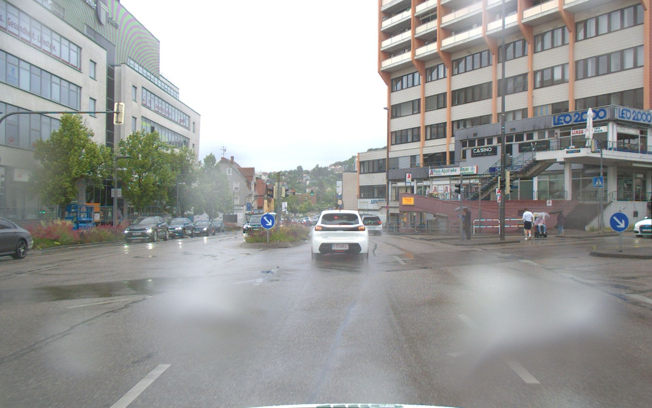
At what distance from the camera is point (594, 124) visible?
157 ft

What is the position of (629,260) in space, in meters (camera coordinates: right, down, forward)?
(8.62, 1.64, 15.88)

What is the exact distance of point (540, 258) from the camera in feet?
52.7

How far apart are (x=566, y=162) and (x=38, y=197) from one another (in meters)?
39.5

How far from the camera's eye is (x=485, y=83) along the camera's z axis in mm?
65892

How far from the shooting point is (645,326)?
7198 millimetres

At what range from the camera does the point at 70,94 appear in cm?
4958

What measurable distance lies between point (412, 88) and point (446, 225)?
3367 cm

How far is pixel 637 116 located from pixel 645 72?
4.73m

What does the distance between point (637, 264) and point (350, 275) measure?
8.03 m

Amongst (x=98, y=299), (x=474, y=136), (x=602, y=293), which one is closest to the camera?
(x=98, y=299)

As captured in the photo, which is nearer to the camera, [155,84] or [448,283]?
[448,283]

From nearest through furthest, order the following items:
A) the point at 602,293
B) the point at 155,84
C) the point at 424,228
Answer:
the point at 602,293 < the point at 424,228 < the point at 155,84

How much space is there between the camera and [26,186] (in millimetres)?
45272

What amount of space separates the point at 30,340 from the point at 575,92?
58031 millimetres

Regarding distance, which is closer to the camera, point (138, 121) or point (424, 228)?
point (424, 228)

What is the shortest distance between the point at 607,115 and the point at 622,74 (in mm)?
8034

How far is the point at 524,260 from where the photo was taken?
51.6 ft

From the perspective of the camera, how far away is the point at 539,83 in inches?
2361

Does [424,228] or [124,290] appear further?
[424,228]

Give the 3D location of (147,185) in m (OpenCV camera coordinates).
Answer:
(-19.45, -1.54, 57.93)

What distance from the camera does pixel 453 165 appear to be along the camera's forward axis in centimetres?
6162

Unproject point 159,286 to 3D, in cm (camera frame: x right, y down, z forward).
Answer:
(-338, 161, 1079)
